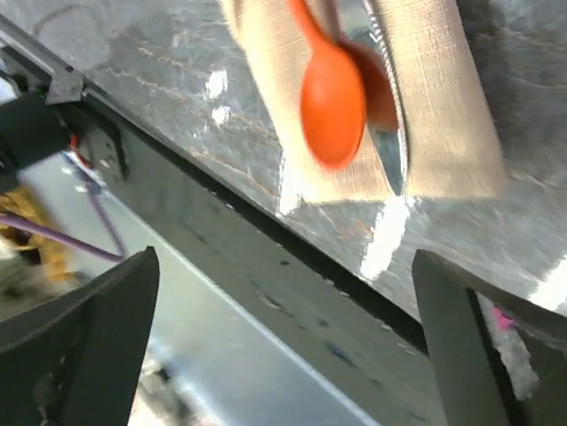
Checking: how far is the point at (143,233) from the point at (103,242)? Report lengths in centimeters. Best guess: 16.4 cm.
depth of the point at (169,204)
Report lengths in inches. Somewhere near 15.3 in.
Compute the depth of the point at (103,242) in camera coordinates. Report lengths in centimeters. About 61.3 cm from the camera.
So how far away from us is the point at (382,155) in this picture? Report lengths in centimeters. 17.3 cm or so.
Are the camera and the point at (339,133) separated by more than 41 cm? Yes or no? No.
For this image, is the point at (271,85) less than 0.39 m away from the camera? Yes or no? Yes.
